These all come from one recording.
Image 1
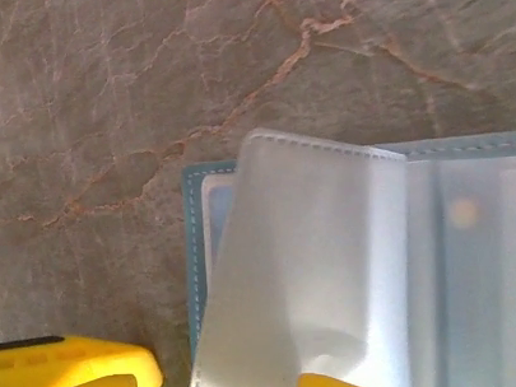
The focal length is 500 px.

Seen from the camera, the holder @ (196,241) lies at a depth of 159 millimetres.
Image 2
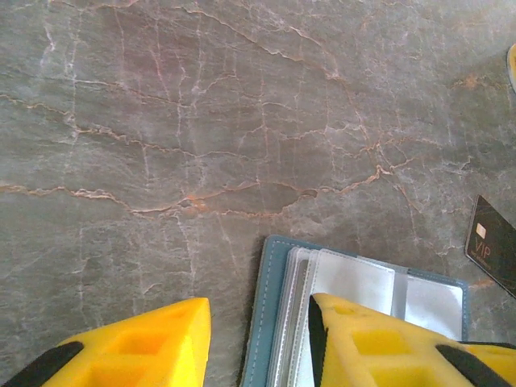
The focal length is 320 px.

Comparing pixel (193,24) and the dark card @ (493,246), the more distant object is the dark card @ (493,246).
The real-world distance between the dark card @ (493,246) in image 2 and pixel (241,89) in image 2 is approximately 230 millimetres.
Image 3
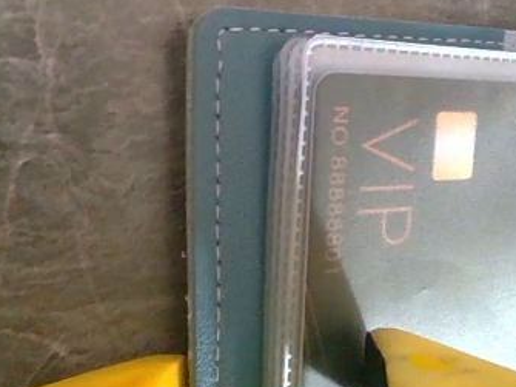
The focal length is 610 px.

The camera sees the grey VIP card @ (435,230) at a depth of 99 millimetres.
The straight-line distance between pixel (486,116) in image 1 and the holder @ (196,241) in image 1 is 90 millimetres.
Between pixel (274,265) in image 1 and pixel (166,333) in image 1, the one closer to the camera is pixel (274,265) in image 1.
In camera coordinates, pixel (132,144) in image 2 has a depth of 138 millimetres.
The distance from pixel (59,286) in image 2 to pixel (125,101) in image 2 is 80 millimetres.
